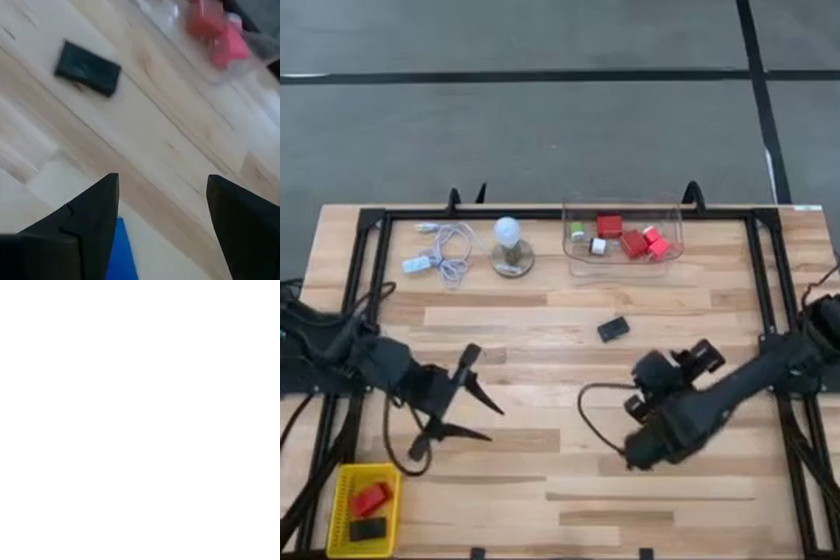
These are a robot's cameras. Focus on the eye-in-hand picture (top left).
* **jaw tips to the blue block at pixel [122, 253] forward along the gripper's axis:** 6.7 cm.
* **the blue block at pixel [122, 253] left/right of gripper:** Left.
